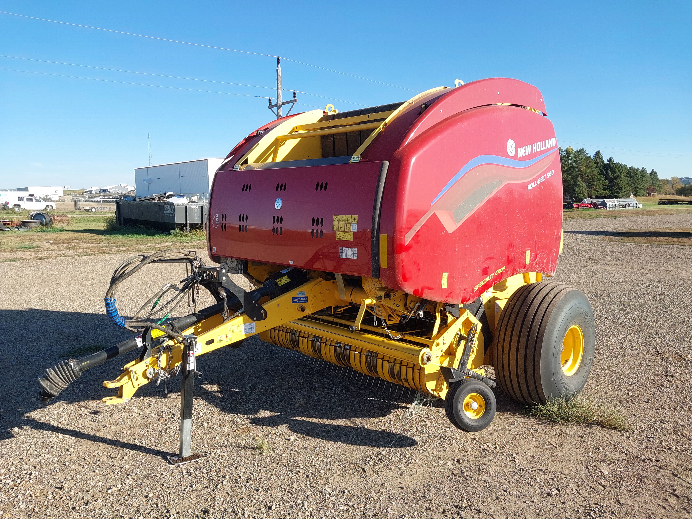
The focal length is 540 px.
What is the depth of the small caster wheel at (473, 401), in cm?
381.0
